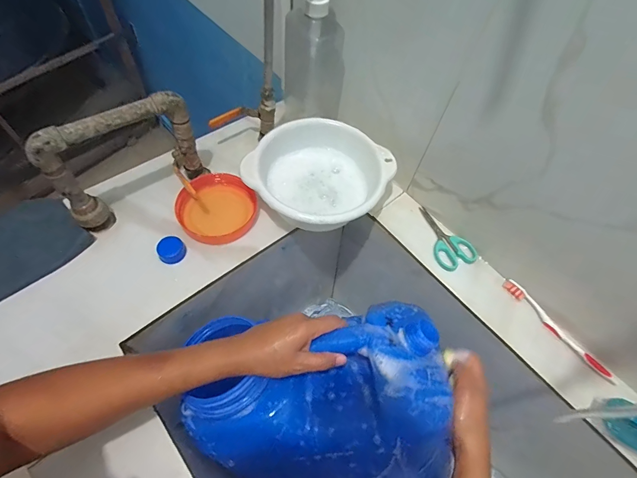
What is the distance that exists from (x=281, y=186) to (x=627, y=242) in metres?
0.46

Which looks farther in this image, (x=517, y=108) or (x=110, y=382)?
(x=517, y=108)

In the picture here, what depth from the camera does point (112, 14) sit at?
1535mm

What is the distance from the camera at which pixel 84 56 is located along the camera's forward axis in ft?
5.05

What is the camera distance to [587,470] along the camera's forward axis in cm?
54.6

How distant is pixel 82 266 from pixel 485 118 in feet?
1.95

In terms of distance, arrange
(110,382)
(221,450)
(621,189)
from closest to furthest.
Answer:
(110,382) → (621,189) → (221,450)

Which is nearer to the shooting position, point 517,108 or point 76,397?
point 76,397

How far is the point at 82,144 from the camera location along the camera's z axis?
435mm

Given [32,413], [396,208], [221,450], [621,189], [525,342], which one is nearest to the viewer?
[32,413]

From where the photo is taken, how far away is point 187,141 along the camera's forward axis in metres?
0.53

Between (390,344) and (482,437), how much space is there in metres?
0.15

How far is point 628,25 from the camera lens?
301mm

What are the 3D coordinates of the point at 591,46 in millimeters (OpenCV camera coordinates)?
(252, -178, 316)

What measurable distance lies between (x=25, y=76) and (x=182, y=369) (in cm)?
158.5

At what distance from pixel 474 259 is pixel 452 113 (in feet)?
0.75

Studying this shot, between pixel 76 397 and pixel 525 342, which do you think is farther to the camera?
pixel 525 342

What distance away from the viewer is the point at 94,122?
0.42 m

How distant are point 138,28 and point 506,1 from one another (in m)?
1.64

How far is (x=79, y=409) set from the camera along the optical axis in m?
0.30

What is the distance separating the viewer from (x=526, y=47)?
35.3 centimetres

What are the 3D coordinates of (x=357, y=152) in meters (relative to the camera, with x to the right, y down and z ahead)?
(0.065, -0.145, 0.575)

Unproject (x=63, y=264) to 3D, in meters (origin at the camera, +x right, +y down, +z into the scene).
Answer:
(-0.372, 0.037, 0.499)
